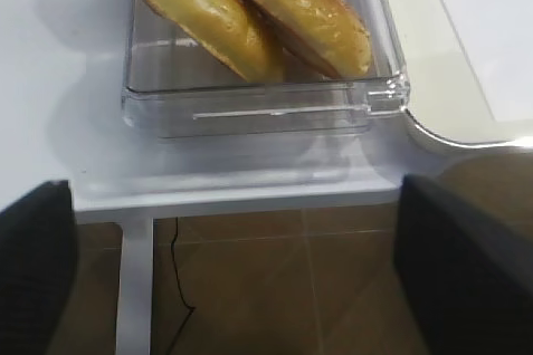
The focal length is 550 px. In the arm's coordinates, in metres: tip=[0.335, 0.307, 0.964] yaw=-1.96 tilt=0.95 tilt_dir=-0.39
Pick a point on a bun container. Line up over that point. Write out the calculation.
Bun container: pixel (251, 97)
Going straight down, the gripper lands at: (231, 351)
Error right in the image ≈ 0.010 m
Error up in the image ≈ 0.099 m
Image right, in the arm's axes = (cos(yaw), sin(yaw)) = (cos(-1.96), sin(-1.96)) = (-0.379, -0.925)
Image up, in the arm's axes = (-sin(yaw), cos(yaw)) = (0.925, -0.379)
Move = error right × image right + error up × image up = 0.010 × (-0.379, -0.925) + 0.099 × (0.925, -0.379) = (0.088, -0.047) m
Target = tip + move = (0.335, 0.307) + (0.088, -0.047) = (0.423, 0.260) m
Distance to move = √(0.088² + (-0.047)²) = 0.100 m
Lined up before moving (within 0.02 m)? 0.100 ≥ 0.02, so no
